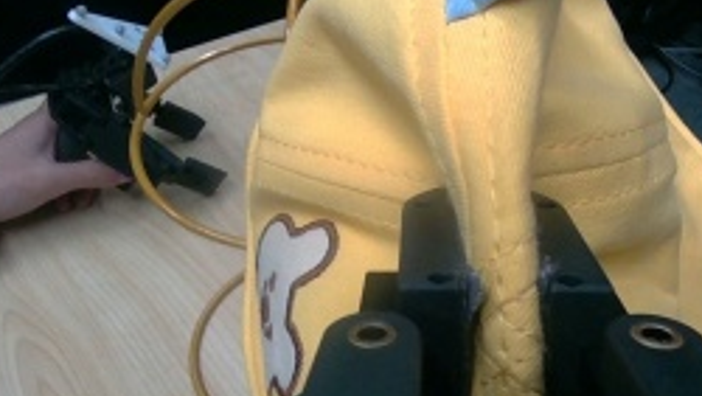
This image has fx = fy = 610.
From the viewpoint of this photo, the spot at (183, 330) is 43 cm away.
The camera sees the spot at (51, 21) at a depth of 139 cm.
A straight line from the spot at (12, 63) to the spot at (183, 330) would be 23 cm long.
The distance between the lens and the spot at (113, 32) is 44 cm.
